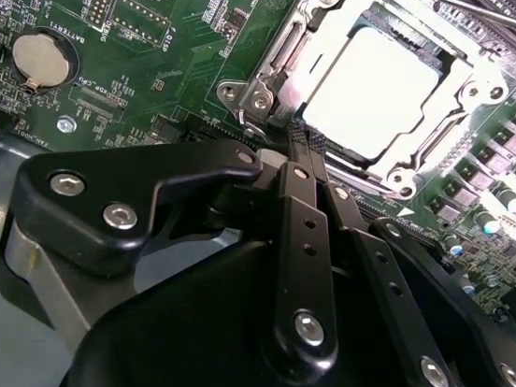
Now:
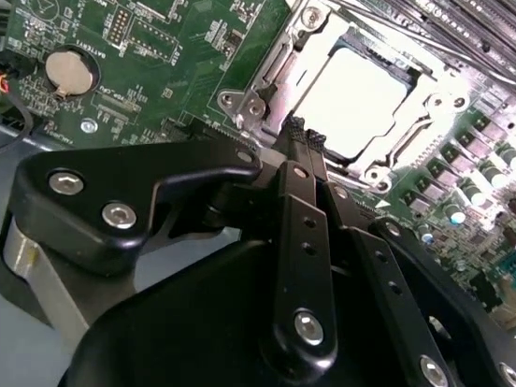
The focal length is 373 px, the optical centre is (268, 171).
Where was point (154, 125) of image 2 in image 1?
[143, 123]
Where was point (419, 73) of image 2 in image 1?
[452, 57]
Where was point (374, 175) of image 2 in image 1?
[397, 178]
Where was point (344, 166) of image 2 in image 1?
[363, 169]
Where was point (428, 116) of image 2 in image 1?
[461, 109]
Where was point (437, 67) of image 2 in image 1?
[472, 51]
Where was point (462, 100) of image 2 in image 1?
[499, 90]
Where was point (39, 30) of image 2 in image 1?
[5, 9]
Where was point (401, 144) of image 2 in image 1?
[429, 142]
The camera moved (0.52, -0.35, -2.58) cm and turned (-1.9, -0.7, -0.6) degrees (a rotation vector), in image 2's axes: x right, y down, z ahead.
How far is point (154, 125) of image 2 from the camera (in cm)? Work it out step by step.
Match in image 1: (143, 123)
Lens distortion: small
Corrected for the turn = (143, 123) rotated by (1.9, 0.7, 0.6) degrees = (148, 109)
Shift in y = 109 - 125 = -16 px
Pixels from centre = 109 - 171 = -62 px
Depth = (focal length * move down - pixels from centre * move ahead) / shift = (373 * (-0.35) - (-62) * (-2.58)) / (-16) = (-130.55 - 159.96) / (-16) = -290.51 / (-16) = 18.2 cm
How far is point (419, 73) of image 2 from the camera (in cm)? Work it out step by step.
Match in image 1: (452, 57)
Lens distortion: small
Corrected for the turn = (452, 57) rotated by (1.9, 0.7, 0.6) degrees = (461, 45)
Shift in x = 461 - 419 = 42 px
Pixels from centre = 461 - 268 = 193 px
Depth = (focal length * move right - pixels from centre * move ahead) / shift = (373 * 0.52 - 193 * (-2.58)) / 42 = (193.96 - (-497.94)) / 42 = 691.9 / 42 = 16.5 cm
